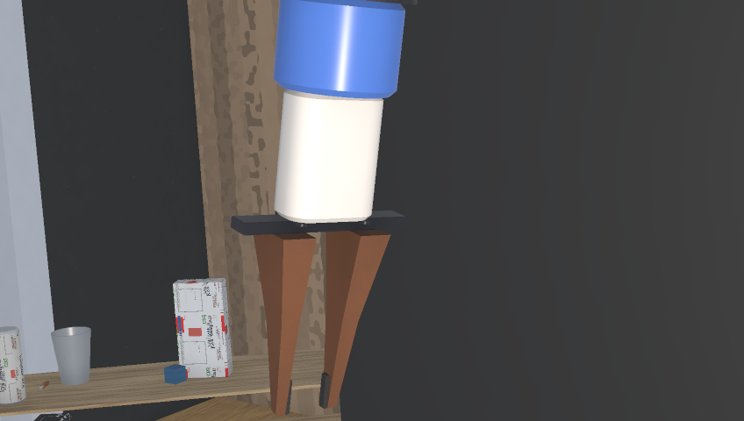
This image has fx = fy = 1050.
What distance separates the surface at (272, 89) from the camera, in mm? Format: JSON
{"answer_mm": 3760}
What depth does the camera see the surface at (330, 103) at, in mm? Format: JSON
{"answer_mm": 468}
Need the closer of the surface at (339, 103) and the surface at (267, 207) to the camera. Format: JSON
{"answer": "surface at (339, 103)"}
Tell me how far it is between the surface at (334, 208) and the surface at (330, 103). Measure in mm. Format: JSON
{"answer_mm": 49}
